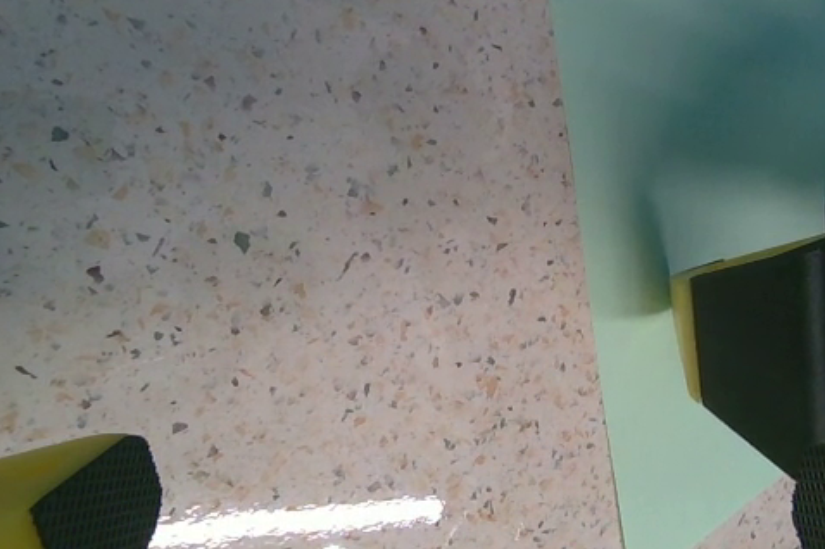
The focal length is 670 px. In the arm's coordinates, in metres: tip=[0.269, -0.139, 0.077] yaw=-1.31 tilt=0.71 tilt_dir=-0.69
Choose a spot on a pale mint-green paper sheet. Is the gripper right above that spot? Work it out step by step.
Pale mint-green paper sheet: at (732, 95)
Spot straight below the gripper: (300, 354)
Gap right in the image ≈ 0.149 m
Gap up in the image ≈ 0.065 m
Image right, in the arm's axes = (cos(yaw), sin(yaw)) = (cos(-1.31), sin(-1.31)) = (0.258, -0.966)
Image up, in the arm's axes = (-sin(yaw), cos(yaw)) = (0.966, 0.258)
Move = gap right · image right + gap up · image up = 0.149 · (0.258, -0.966) + 0.065 · (0.966, 0.258) = (0.101, -0.127) m
Goal = tip + move = (0.269, -0.139) + (0.101, -0.127) = (0.370, -0.266) m
Length of the move = √(0.101² + (-0.127)²) = 0.162 m
Lined up (within 0.02 m)? 0.162 ≥ 0.02, so no
